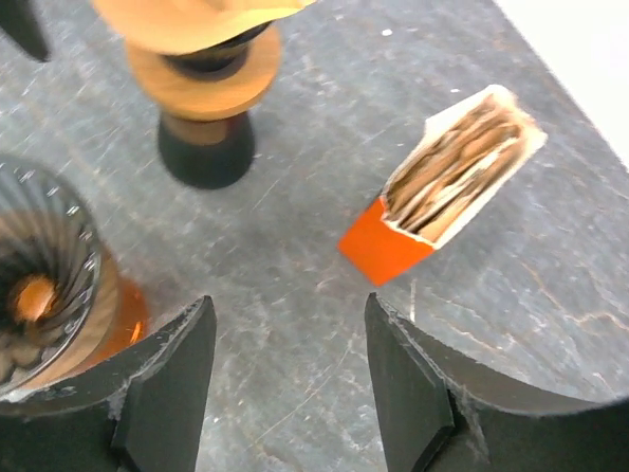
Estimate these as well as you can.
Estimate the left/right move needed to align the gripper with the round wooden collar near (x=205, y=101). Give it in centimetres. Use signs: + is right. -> -5
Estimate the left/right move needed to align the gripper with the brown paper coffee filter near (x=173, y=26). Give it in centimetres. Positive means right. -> -6
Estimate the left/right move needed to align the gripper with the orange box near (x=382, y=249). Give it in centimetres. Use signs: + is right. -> +7
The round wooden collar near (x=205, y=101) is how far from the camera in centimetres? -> 28
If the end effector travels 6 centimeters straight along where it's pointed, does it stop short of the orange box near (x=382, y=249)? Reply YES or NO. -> YES.
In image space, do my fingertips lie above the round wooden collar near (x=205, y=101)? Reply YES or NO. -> NO.
